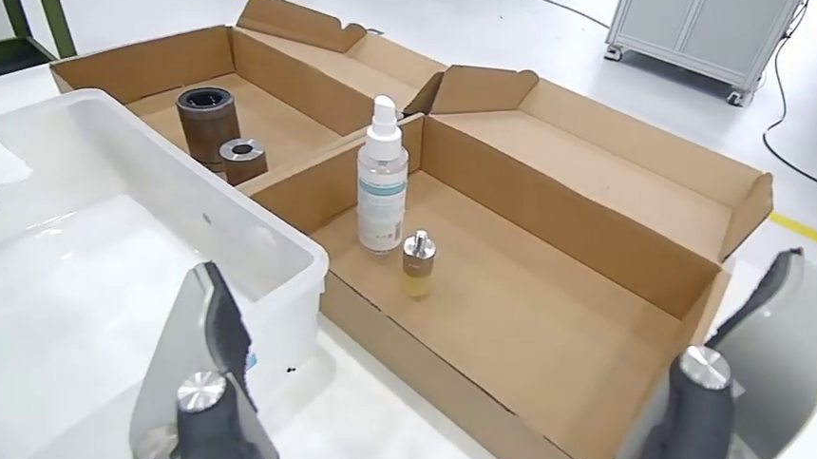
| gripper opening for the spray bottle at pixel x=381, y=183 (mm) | 39 |
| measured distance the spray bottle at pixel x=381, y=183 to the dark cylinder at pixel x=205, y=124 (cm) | 20 |
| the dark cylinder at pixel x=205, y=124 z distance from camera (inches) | 17 |
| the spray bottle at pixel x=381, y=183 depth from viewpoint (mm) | 359 |
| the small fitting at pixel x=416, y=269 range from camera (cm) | 36 |
